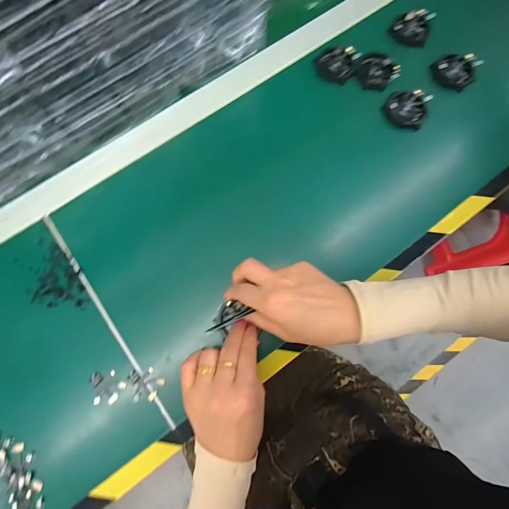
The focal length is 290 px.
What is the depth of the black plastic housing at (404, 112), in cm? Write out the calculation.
Endpoints: (381, 108), (427, 108)
True size: about 5.8 cm
Apparent size = 427 - 381 = 46 px
Distance = focal length * true size / apparent size = 290 * 5.8 / 46 = 36.6 cm
